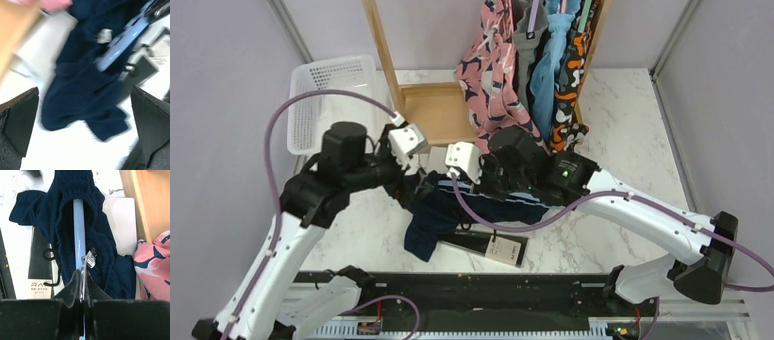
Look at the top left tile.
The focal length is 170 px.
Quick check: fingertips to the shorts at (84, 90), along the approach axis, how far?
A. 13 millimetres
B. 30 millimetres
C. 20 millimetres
B

